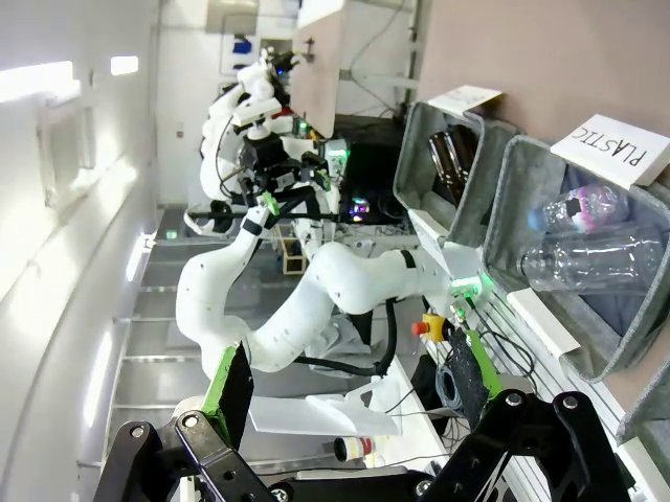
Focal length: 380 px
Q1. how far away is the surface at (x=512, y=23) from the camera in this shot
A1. The surface at (x=512, y=23) sits about 21.2 in away.

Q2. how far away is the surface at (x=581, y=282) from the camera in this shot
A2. The surface at (x=581, y=282) sits about 17.8 in away.

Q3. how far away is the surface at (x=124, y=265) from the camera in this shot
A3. The surface at (x=124, y=265) sits about 150.7 in away.

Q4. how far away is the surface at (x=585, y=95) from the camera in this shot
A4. The surface at (x=585, y=95) sits about 16.7 in away.

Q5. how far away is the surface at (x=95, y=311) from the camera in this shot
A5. The surface at (x=95, y=311) sits about 115.0 in away.

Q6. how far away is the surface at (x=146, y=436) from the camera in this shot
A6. The surface at (x=146, y=436) sits about 3.6 in away.

